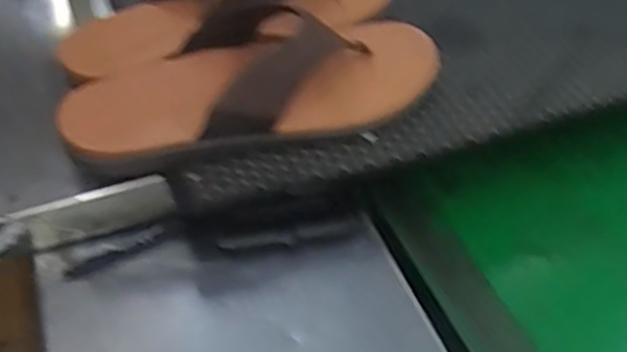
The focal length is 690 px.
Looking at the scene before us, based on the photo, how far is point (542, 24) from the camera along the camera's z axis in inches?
24.36

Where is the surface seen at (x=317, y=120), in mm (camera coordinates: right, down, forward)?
(3, -40, 501)

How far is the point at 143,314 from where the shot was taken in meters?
0.47

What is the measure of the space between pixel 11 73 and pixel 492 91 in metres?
0.45

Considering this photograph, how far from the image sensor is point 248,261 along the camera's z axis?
0.50 metres

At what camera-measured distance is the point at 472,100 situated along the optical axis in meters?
0.55

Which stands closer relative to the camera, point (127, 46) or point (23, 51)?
point (127, 46)

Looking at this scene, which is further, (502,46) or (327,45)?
(502,46)

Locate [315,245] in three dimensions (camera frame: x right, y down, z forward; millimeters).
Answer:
(1, 51, 508)

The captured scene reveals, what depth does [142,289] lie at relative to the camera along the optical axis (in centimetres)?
48.6

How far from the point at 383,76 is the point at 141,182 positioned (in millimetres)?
203

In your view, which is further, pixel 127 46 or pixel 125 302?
pixel 127 46

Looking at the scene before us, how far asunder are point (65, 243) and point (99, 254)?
27 mm

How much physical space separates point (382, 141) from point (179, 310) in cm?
19.2

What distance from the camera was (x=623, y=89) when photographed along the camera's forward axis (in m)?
0.56

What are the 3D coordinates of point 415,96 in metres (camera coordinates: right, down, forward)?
(0.078, -0.061, 0.535)

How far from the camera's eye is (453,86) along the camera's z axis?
1.810 feet

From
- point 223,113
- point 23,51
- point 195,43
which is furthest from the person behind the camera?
point 23,51

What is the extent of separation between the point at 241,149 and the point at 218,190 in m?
0.03

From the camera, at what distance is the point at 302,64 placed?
484 millimetres

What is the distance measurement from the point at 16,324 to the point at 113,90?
966mm

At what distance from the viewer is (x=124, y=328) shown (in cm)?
46.1

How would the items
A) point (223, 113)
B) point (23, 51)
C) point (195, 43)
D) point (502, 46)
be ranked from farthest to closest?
point (23, 51), point (502, 46), point (195, 43), point (223, 113)
